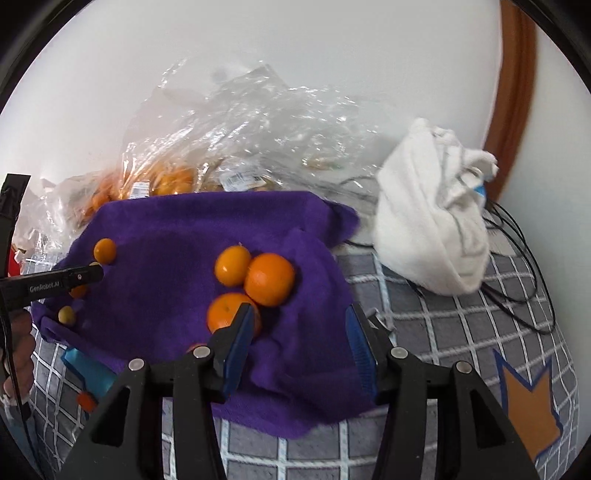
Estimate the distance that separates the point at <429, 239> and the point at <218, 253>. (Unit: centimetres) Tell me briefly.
About 20.0 centimeters.
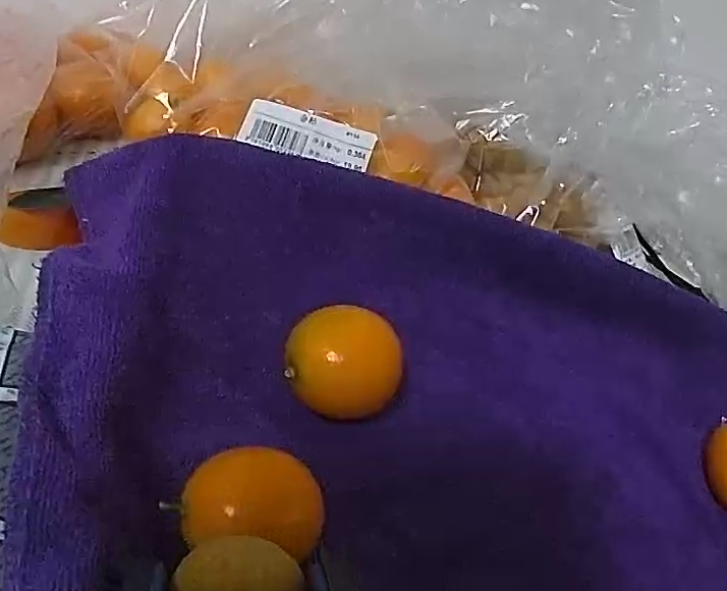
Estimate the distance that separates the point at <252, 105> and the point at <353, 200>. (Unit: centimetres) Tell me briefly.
About 7.4 centimeters.
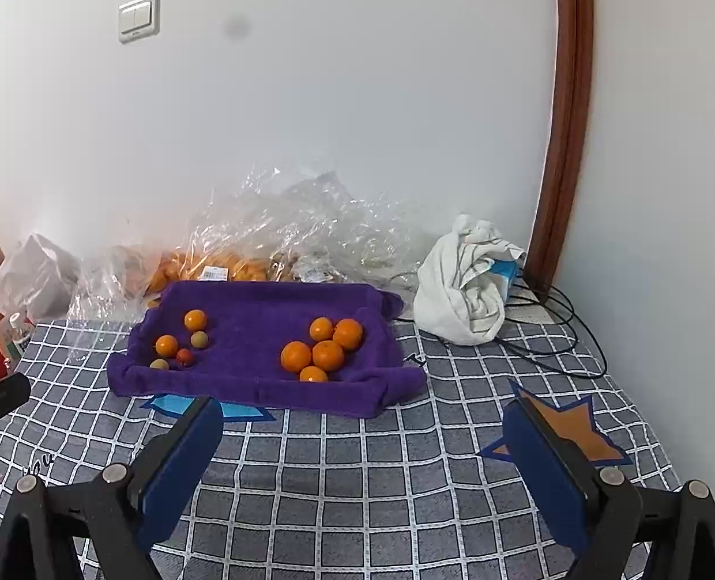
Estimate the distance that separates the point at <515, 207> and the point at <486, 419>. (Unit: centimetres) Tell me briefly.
About 46.8 centimeters.
